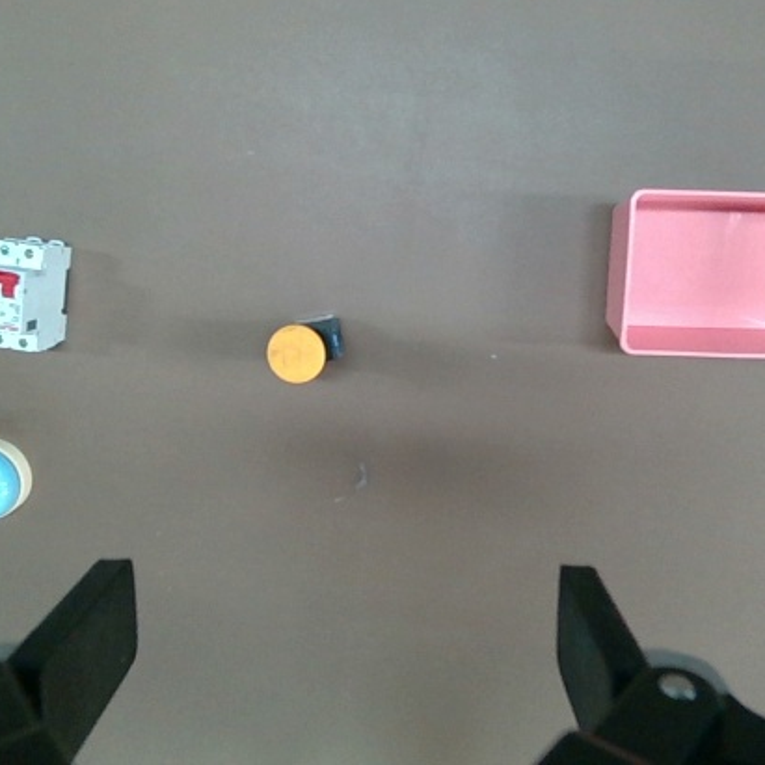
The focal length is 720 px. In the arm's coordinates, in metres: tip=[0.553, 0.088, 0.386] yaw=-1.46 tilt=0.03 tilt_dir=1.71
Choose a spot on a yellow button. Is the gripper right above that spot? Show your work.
Yellow button: at (295, 347)
Going straight down, the gripper lands at: (396, 339)
Offset right in the picture ≈ -0.066 m
Offset up in the picture ≈ 0.006 m
Picture right, in the arm's axes = (cos(yaw), sin(yaw)) = (cos(-1.46), sin(-1.46)) = (0.111, -0.994)
Picture up, in the arm's axes = (-sin(yaw), cos(yaw)) = (0.994, 0.111)
Move = offset right * picture right + offset up * picture up = -0.066 * (0.111, -0.994) + 0.006 * (0.994, 0.111) = (-0.001, 0.066) m
Goal = tip + move = (0.553, 0.088) + (-0.001, 0.066) = (0.552, 0.154) m
Distance to move = sqrt((-0.001)^2 + 0.066^2) = 0.066 m
Lined up (within 0.02 m)? 0.066 >= 0.02, so no
